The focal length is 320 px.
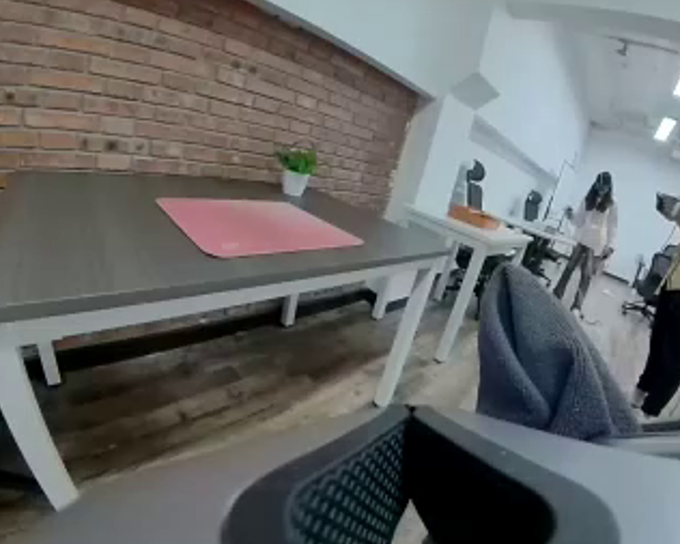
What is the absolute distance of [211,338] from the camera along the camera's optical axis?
151.7 cm

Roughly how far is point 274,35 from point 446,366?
1.767 m

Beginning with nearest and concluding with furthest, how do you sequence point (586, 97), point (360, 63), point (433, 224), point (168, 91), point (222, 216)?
point (222, 216), point (168, 91), point (360, 63), point (433, 224), point (586, 97)

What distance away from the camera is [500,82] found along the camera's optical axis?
1.678m

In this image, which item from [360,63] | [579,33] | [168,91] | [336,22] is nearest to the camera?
[168,91]

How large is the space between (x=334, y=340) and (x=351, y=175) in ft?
2.930

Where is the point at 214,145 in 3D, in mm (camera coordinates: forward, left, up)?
(1176, 488, 471)

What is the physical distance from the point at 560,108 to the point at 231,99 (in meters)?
3.887

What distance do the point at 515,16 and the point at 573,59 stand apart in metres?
2.557

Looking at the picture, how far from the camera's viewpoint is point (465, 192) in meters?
2.338

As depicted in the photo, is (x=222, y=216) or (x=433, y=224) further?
(x=433, y=224)

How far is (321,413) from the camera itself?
49.38 inches

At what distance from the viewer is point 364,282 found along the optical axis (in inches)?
84.08

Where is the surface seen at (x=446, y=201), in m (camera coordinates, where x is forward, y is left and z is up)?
(2.081, -0.715, 0.487)

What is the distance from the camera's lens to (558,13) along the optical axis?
48.10 inches

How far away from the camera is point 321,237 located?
2.784 feet

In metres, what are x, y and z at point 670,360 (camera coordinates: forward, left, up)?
(1.107, -1.646, -0.492)

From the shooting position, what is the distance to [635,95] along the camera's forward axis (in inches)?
117.65

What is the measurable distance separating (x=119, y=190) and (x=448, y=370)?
1.609 meters

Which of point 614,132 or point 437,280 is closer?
point 437,280

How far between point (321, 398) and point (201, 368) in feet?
1.689

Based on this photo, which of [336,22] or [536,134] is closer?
[336,22]

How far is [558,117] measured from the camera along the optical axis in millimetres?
3125
